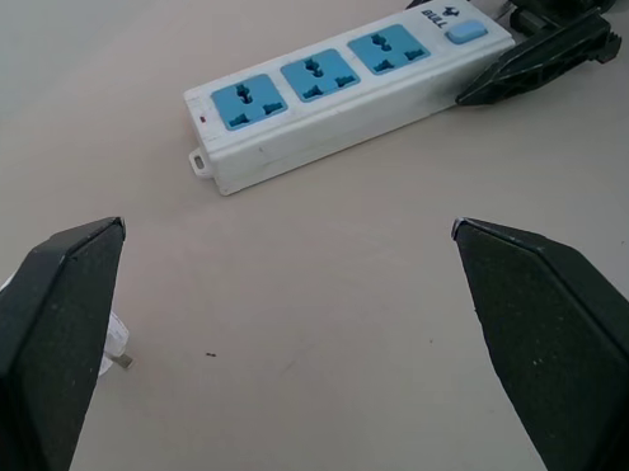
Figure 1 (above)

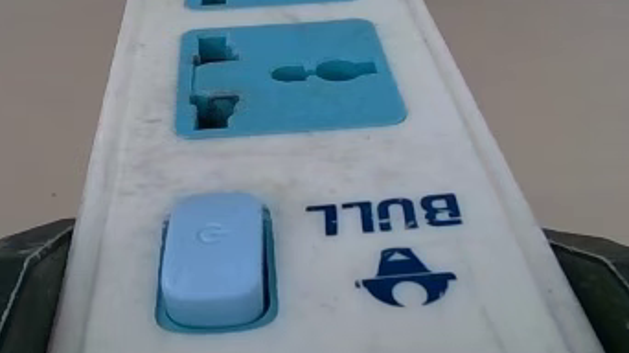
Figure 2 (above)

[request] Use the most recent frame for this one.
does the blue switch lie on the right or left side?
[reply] left
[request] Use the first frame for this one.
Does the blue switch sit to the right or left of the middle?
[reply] right
